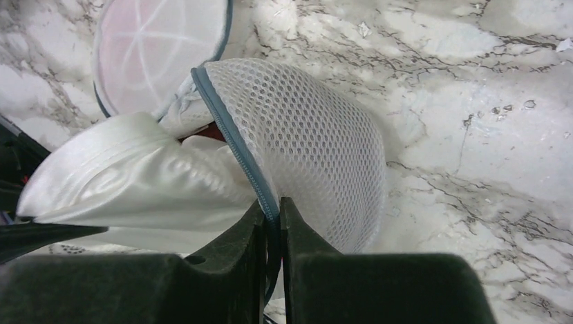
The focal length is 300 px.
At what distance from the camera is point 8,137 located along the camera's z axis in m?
0.422

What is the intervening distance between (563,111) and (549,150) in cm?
2.5

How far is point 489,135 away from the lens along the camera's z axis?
0.203 m

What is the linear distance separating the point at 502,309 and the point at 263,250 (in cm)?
21.5

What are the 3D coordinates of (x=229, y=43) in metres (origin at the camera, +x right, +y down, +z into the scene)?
(-0.051, -0.105, 0.266)

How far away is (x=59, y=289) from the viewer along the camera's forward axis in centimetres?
3.2

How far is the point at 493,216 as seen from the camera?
8.27 inches

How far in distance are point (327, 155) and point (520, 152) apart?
14.1cm

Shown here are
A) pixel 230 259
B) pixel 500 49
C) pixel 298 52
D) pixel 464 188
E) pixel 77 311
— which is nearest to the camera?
pixel 77 311

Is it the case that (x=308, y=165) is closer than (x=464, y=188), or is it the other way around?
(x=308, y=165)

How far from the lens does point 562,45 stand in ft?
0.595

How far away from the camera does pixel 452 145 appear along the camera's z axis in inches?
8.37

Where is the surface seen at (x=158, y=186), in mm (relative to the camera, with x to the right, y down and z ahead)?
(-62, 12, 144)

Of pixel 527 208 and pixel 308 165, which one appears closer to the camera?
pixel 308 165

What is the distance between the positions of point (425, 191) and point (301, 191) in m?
0.126

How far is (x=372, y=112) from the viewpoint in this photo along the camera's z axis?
230 mm

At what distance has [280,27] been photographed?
0.807 ft
